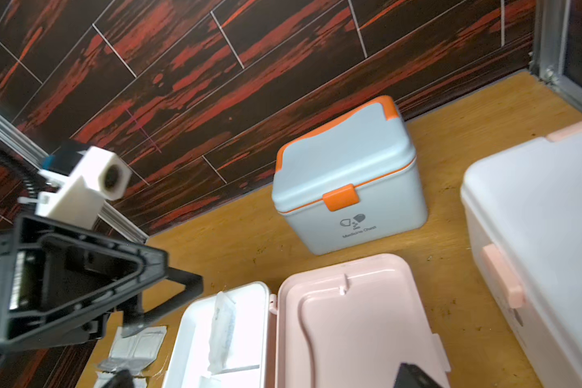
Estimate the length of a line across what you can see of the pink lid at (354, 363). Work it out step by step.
Physical size ≈ 16.6 cm
Edges: (276, 363), (447, 363)
Size in pixels = 447 − 276 = 171 px
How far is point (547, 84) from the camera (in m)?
0.485
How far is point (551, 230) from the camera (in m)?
0.200
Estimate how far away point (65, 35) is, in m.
0.573
